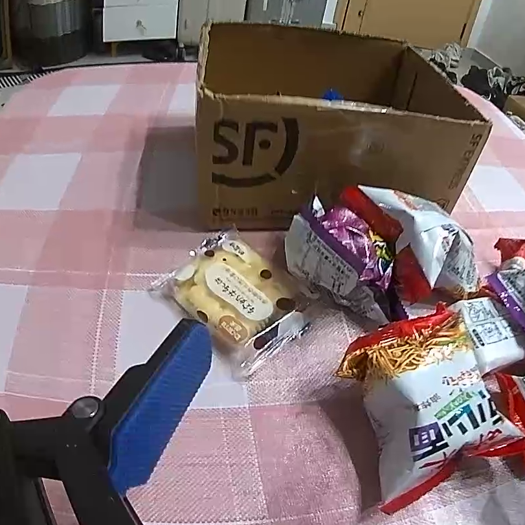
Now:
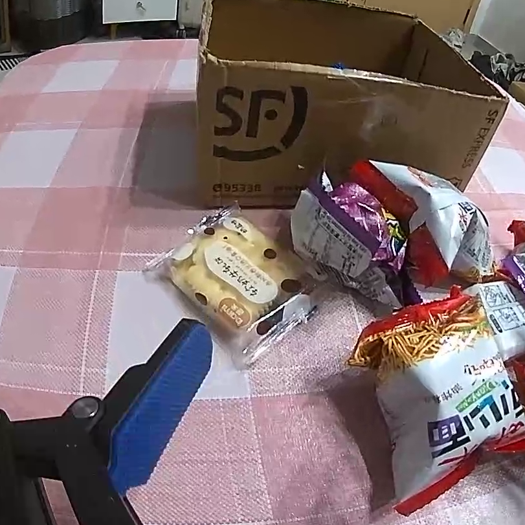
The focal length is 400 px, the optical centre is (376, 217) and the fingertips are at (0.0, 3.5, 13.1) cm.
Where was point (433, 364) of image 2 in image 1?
[413, 376]
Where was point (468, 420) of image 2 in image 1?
[446, 427]
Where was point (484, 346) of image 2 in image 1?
[463, 359]
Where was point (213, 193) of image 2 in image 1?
[212, 217]
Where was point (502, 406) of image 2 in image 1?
[478, 415]
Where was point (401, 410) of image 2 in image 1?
[386, 418]
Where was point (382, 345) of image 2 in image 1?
[368, 358]
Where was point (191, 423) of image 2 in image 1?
[192, 428]
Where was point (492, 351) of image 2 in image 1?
[471, 364]
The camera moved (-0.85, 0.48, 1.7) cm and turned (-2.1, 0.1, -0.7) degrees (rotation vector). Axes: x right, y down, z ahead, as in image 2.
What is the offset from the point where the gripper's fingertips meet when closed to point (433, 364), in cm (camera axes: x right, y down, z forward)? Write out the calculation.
Same point in image 1: (413, 376)
Lens distortion: small
With the camera's turn undone = (413, 376) rotated by (2.1, -0.1, 0.7) degrees = (410, 360)
Shift in x = 410 - 433 = -23 px
Pixels from centre = 410 - 376 = 34 px
Depth = (focal length * move right - pixels from centre * move ahead) / shift = (400 * (-0.85) - 34 * 1.7) / (-23) = (-340 - 57.8) / (-23) = -397.8 / (-23) = 17.3 cm
Right of the camera ~ 2.6 cm
Down from the camera ~ 6.8 cm
Offset = (right, down, depth) - fingertips = (2.6, 6.8, 17.3) - (0.0, 3.5, 13.1) = (2.6, 3.3, 4.2) cm
Would closing now pinch that exact spot? no
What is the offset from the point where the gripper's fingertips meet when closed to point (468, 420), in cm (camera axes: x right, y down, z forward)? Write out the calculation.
Same point in image 1: (446, 427)
Lens distortion: too large to triangulate
Depth ~ 16.0 cm
Right of the camera ~ 4.1 cm
Down from the camera ~ 9.2 cm
Offset = (right, down, depth) - fingertips = (4.1, 9.2, 16.0) - (0.0, 3.5, 13.1) = (4.1, 5.7, 2.9) cm
Would closing now pinch that exact spot? no
